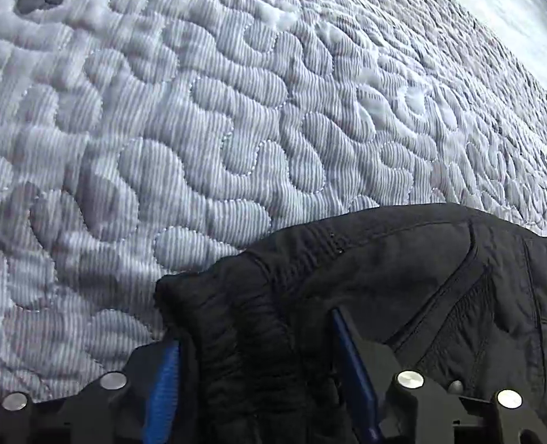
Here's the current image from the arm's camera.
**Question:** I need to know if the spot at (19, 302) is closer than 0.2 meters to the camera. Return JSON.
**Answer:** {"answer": true}

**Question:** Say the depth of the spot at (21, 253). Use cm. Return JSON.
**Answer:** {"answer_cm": 9.2}

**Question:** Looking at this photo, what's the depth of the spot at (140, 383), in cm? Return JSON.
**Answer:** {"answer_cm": 7.4}

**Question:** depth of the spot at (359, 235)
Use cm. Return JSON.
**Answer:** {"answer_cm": 14.0}

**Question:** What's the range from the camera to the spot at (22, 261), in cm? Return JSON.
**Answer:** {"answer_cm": 9.2}

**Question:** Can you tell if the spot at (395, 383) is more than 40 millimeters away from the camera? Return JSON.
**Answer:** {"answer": true}

